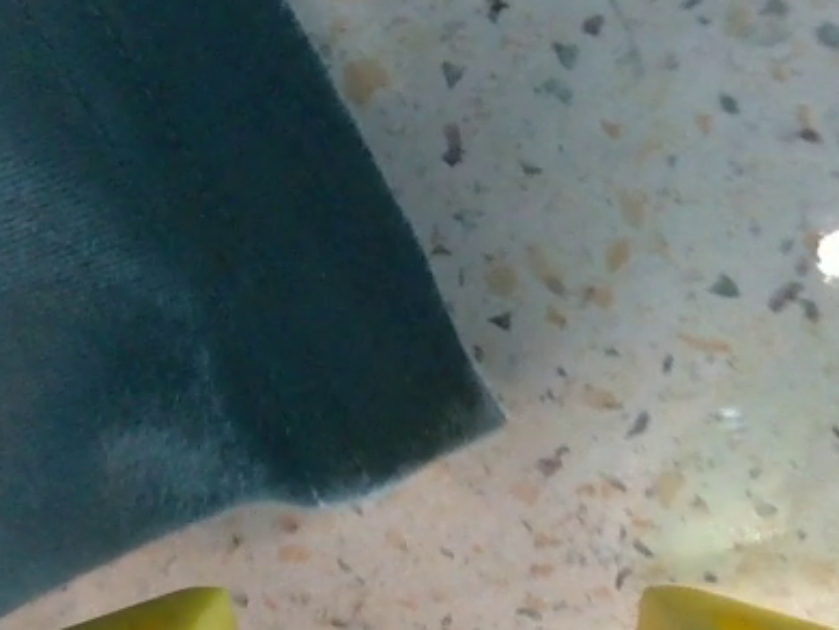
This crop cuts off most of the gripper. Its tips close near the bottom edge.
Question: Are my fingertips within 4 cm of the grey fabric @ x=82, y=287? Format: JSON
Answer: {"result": false}

